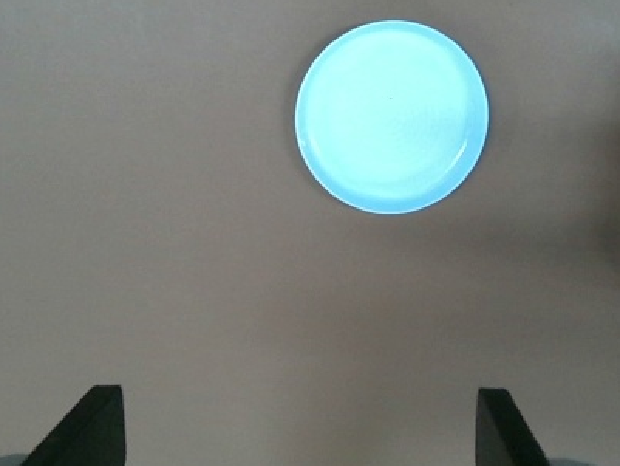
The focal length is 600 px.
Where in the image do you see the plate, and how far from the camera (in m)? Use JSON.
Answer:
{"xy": [391, 118], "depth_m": 0.579}

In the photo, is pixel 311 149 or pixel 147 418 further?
pixel 147 418

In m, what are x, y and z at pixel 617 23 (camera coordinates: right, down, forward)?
(0.296, -0.201, 0.549)

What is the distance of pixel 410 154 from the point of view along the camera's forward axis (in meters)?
0.59

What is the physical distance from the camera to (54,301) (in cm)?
65.4

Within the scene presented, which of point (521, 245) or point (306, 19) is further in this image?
point (521, 245)

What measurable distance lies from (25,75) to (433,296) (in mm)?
467

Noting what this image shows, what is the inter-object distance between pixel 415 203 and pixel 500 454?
1.560 ft

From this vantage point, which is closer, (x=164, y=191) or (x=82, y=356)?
(x=164, y=191)

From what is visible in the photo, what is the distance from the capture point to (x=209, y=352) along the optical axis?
2.181 feet

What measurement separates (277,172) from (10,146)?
0.27 metres

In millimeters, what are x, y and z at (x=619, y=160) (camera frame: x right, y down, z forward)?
(313, -74, 588)

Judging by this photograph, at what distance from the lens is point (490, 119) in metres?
0.58

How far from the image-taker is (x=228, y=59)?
1.881ft

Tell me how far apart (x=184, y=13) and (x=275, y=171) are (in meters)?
0.17

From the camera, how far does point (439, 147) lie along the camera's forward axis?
0.58m

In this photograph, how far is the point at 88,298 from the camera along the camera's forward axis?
2.136 feet

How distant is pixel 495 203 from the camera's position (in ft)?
1.99
